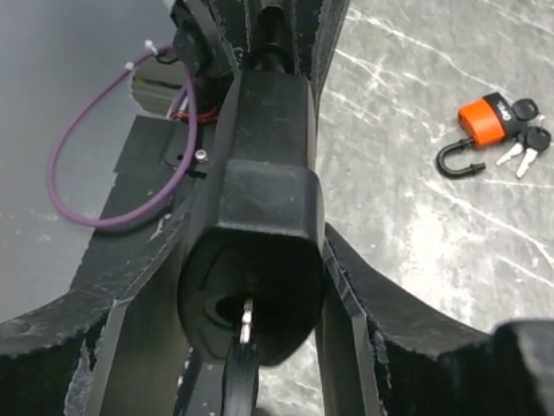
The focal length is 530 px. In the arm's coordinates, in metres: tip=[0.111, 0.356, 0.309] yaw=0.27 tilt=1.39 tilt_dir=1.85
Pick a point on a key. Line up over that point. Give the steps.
Key: at (537, 137)
Going straight down, the gripper lands at: (250, 234)
Offset right in the picture ≈ 0.244 m
Offset up in the picture ≈ 0.212 m
Picture right, in the arm's axes = (cos(yaw), sin(yaw)) = (cos(0.27), sin(0.27)) = (0.964, 0.267)
Picture up, in the arm's axes = (-sin(yaw), cos(yaw)) = (-0.267, 0.964)
Move = offset right * picture right + offset up * picture up = 0.244 * (0.964, 0.267) + 0.212 * (-0.267, 0.964) = (0.179, 0.270) m
Goal = tip + move = (0.111, 0.356) + (0.179, 0.270) = (0.290, 0.626) m
Distance to move = sqrt(0.179^2 + 0.270^2) = 0.324 m
Lined up already (within 0.02 m)? 0.324 >= 0.02, so no
